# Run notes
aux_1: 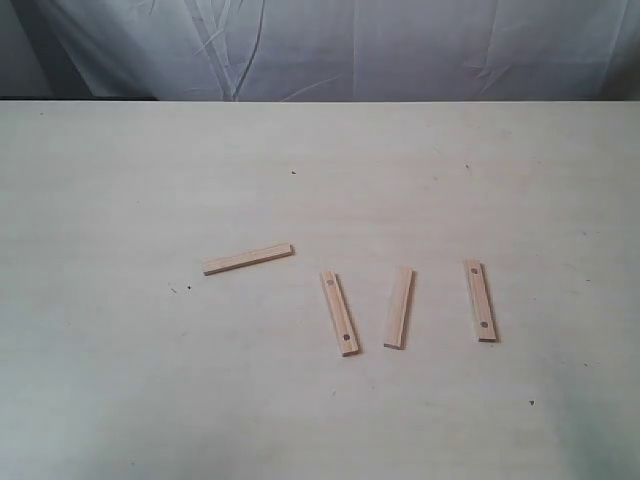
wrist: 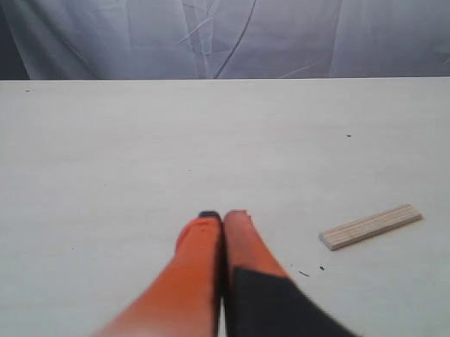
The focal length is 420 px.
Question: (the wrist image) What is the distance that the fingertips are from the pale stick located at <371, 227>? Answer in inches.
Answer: 12.5 inches

